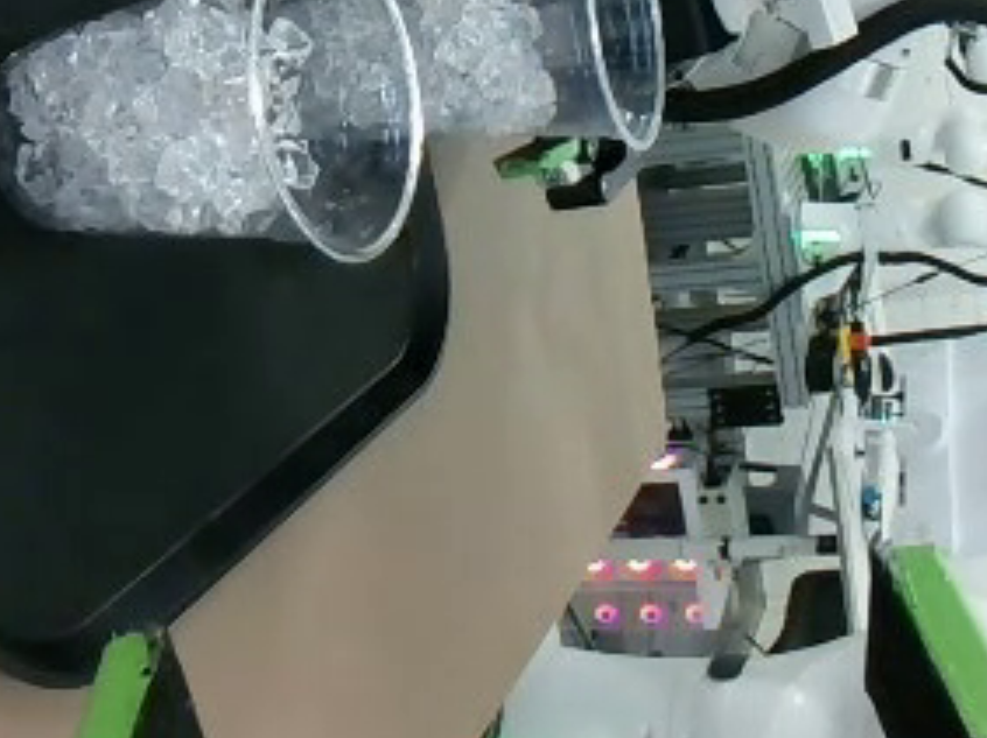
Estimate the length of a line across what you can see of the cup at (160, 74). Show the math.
True size: about 12.3 cm
Endpoints: (12, 59), (419, 101)
Size in the image = sqrt((419 - 12)^2 + (101 - 59)^2) = 409 px
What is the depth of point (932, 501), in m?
2.42
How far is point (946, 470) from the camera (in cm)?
246.7
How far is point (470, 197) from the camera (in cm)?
68.9
